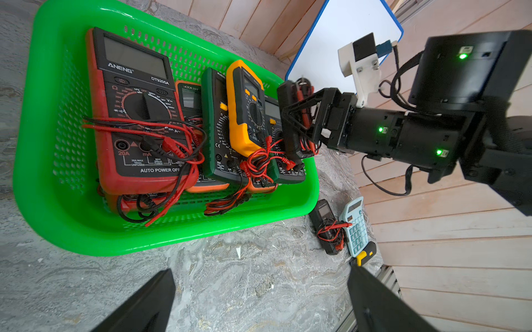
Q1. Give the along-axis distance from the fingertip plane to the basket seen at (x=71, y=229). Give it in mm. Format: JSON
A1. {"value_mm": 47}

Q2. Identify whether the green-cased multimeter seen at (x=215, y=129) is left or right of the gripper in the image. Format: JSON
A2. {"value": "left"}

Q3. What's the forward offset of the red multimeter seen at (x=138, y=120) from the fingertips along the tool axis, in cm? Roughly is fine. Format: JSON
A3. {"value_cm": 13}

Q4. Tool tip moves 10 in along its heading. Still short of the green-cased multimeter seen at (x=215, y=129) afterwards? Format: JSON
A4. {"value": false}

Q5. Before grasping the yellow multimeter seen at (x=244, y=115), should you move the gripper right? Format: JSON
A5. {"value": false}

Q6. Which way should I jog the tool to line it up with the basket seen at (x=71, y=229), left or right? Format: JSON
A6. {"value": "left"}

